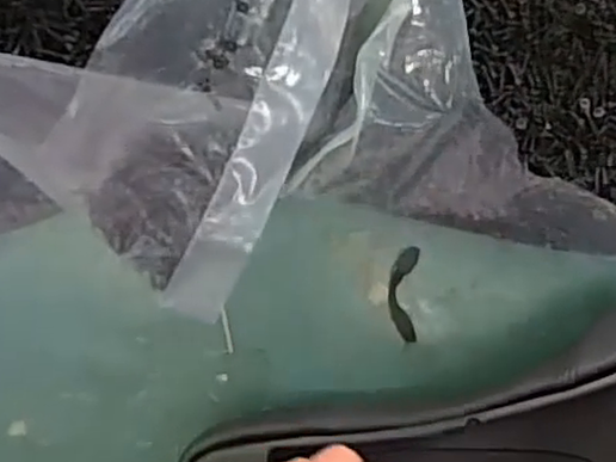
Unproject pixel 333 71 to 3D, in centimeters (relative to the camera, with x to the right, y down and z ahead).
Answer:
(1.3, -7.3, 37.0)

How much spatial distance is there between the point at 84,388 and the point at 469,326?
0.18 metres

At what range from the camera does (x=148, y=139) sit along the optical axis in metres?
0.36

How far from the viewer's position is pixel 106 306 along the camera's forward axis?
38.5 centimetres

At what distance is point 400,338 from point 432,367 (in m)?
0.02

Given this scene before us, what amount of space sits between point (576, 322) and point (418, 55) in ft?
0.52

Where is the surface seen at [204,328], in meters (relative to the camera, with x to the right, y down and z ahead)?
(-0.045, 0.045, 0.388)

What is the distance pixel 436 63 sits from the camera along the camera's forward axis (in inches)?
13.34

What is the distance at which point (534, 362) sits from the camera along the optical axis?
0.40 metres

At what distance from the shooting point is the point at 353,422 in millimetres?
358

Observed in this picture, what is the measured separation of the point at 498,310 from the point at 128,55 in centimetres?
20.8

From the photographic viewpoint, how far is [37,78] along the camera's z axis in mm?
352

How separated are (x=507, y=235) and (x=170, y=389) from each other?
0.17 metres

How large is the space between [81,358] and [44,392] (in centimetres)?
2.1

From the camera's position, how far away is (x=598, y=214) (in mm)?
382

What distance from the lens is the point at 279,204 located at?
38.3 cm

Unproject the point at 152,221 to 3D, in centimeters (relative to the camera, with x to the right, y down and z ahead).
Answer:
(-6.6, -0.5, 37.1)

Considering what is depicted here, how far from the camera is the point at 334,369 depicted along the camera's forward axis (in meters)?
0.40

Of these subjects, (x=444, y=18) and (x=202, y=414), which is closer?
(x=444, y=18)
